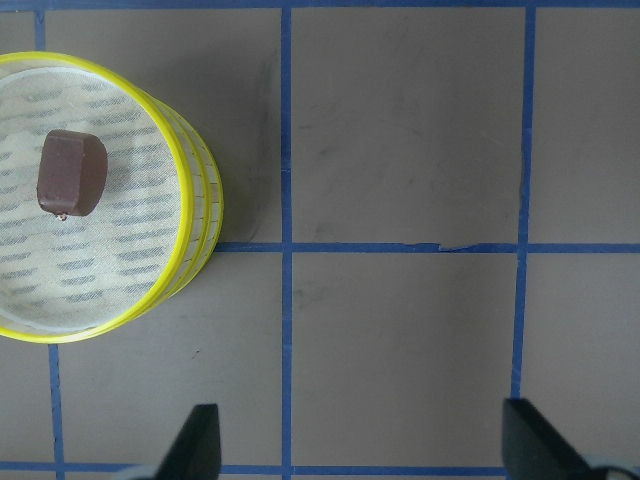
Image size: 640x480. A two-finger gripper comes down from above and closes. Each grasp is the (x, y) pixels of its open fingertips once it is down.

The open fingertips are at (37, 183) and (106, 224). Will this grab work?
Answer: Yes

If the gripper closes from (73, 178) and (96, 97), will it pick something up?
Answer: No

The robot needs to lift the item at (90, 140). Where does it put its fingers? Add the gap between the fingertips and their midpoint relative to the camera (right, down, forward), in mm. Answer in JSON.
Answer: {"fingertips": [[31, 152], [132, 184]], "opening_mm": 83, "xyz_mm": [-194, -54, 367]}

